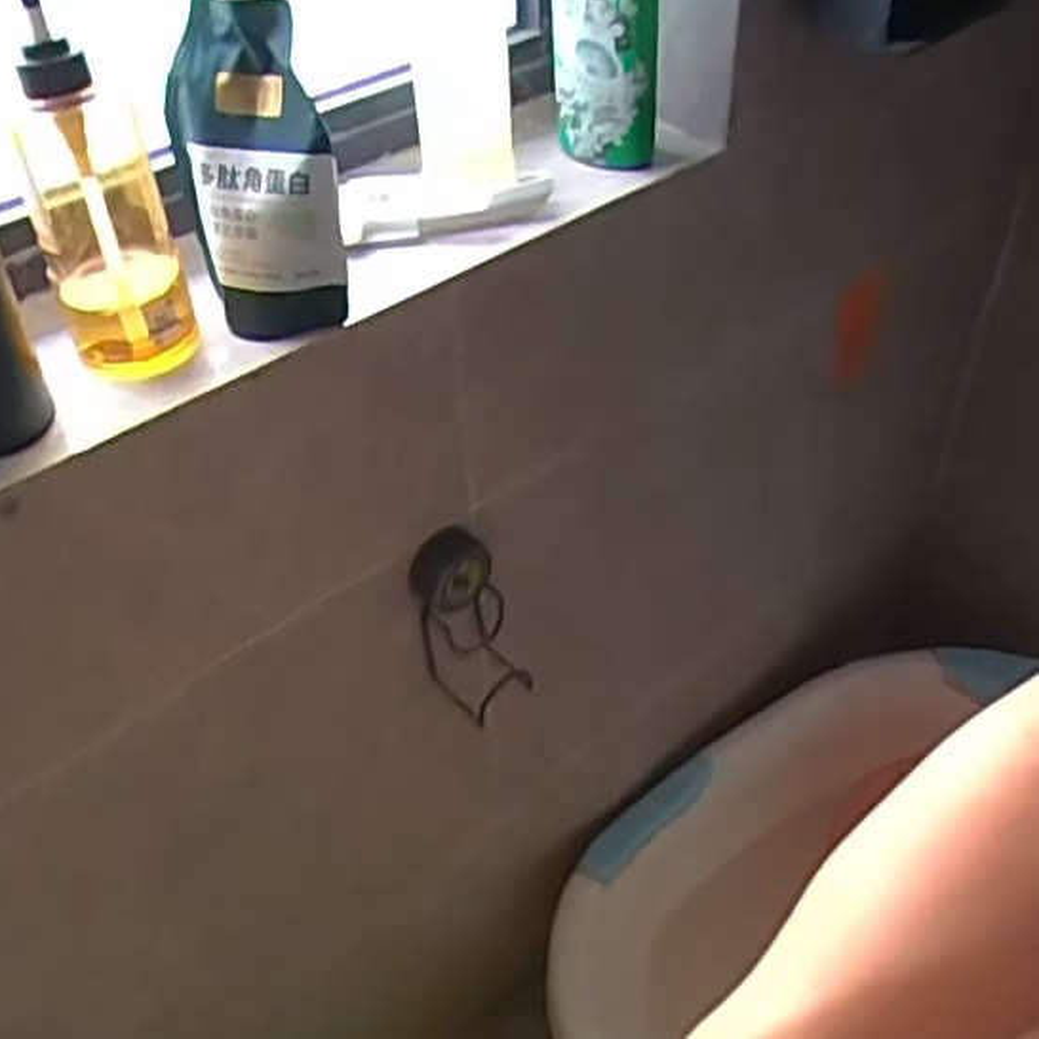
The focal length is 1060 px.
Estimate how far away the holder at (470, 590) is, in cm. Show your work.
Edges: (422, 542), (484, 724)
True span ≈ 14.8 cm
Apparent span = √((484 − 422)² + (724 − 542)²) = 192 px
Distance from the camera = focal length × true span ÷ apparent span = 1060 × 14.8 ÷ 192 = 81.7 cm
